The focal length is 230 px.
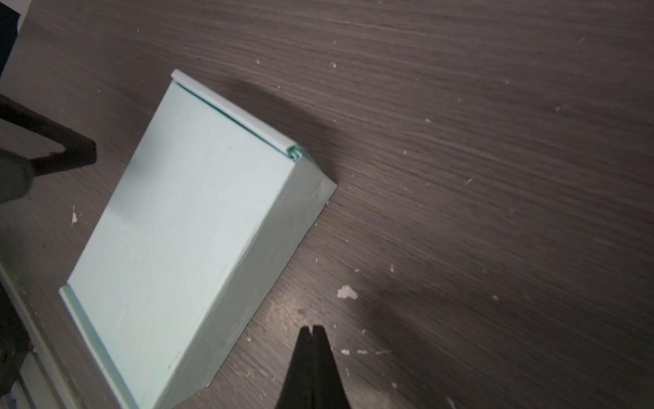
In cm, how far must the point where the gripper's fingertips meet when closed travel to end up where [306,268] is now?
4.5

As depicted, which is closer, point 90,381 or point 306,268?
point 306,268

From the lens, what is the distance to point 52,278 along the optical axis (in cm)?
23.0

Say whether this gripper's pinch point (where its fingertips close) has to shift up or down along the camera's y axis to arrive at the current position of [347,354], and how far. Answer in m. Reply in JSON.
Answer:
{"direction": "down", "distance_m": 0.023}

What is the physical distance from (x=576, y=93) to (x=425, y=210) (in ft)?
0.261

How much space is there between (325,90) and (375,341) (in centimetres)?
14.1

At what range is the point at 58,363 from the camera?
0.683ft

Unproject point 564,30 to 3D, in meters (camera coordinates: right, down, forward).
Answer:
(0.118, -0.077, 0.108)

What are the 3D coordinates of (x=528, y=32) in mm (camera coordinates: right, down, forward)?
(106, -80, 113)

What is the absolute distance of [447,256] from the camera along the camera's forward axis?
0.112 meters

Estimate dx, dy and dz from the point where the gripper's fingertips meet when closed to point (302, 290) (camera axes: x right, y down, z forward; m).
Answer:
(-0.005, -0.004, 0.041)

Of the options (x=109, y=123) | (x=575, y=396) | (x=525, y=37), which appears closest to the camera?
(x=575, y=396)

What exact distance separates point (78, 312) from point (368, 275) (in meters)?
0.176

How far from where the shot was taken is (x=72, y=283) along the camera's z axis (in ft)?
0.489

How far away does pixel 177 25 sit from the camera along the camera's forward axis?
21.1 cm

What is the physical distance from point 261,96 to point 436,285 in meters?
0.157

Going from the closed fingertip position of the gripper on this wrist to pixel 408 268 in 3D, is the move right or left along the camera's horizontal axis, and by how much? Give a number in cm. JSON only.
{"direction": "right", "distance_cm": 5.0}

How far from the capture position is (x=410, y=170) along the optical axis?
12.3cm

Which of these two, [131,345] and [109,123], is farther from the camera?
[109,123]

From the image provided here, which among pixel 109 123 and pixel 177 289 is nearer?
pixel 177 289

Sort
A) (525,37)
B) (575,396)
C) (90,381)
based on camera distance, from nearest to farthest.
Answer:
(575,396)
(525,37)
(90,381)

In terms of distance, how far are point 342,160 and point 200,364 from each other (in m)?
0.135

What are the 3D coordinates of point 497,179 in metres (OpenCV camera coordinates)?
(0.089, -0.012, 0.109)

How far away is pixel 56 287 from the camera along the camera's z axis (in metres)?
0.226

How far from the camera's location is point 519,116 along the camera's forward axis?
0.109m

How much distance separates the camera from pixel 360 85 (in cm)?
14.0

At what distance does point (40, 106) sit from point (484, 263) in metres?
0.484
